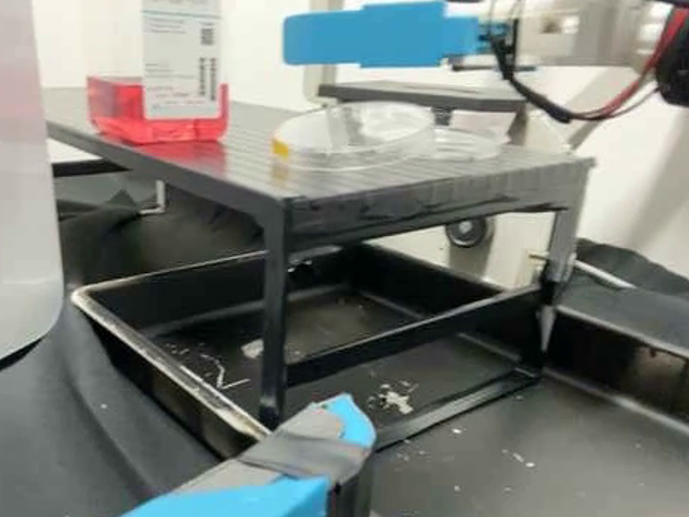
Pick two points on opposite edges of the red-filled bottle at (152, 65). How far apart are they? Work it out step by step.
Real size ≈ 8.9 cm
Endpoints: (88, 65), (221, 65)
Size in the image = 221 - 88 = 133 px
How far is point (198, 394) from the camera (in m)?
0.358
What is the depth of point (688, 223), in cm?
69.4
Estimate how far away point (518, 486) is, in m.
0.362
